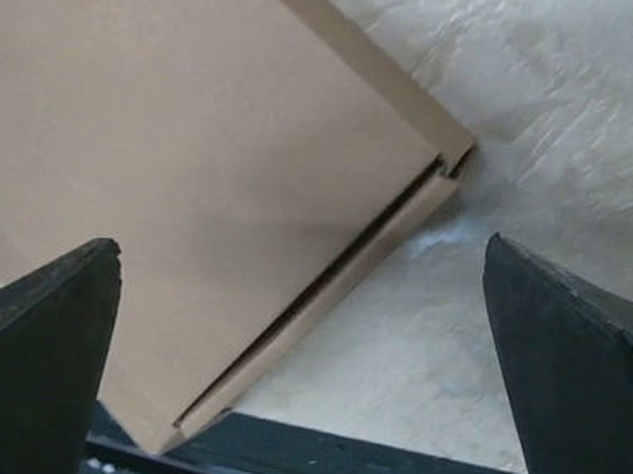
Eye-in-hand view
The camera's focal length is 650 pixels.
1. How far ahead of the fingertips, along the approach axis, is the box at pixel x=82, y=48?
Approx. 6.6 cm.
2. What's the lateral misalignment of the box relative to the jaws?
Just about 6.3 cm left.
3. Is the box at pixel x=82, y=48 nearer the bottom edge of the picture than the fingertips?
No.
